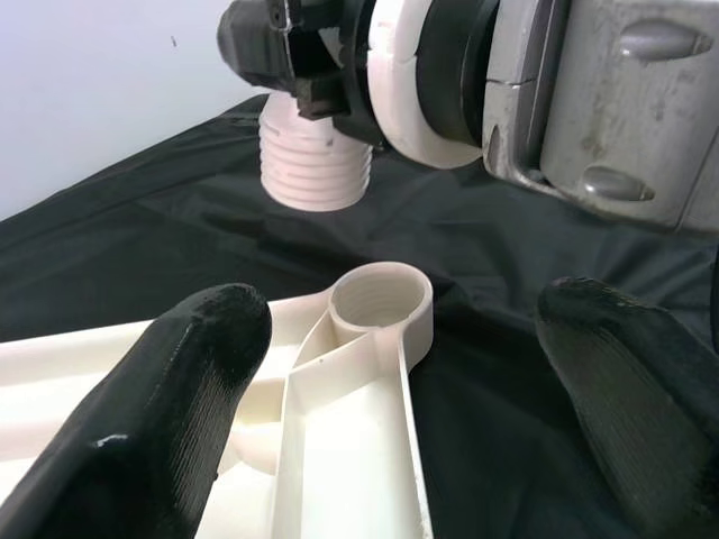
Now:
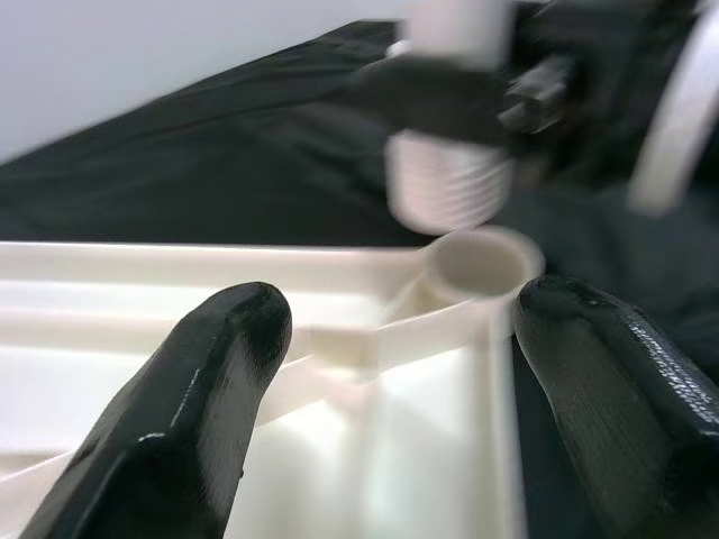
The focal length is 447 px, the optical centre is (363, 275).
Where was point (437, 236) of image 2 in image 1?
[338, 278]
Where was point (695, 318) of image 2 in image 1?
hidden
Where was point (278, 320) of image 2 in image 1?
on the gripper
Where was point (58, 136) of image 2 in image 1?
out of view
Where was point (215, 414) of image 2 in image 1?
on the gripper
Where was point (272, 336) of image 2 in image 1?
on the gripper
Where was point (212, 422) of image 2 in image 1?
on the gripper
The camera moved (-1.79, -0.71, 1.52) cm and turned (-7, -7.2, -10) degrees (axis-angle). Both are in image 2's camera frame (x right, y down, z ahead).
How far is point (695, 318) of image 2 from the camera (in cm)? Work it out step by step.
Same point in image 1: hidden, so can't triangulate
Depth ≈ 21.0 cm
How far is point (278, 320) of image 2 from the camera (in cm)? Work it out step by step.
Same point in image 1: it moves with the camera, so can't triangulate
Depth ≈ 9.1 cm
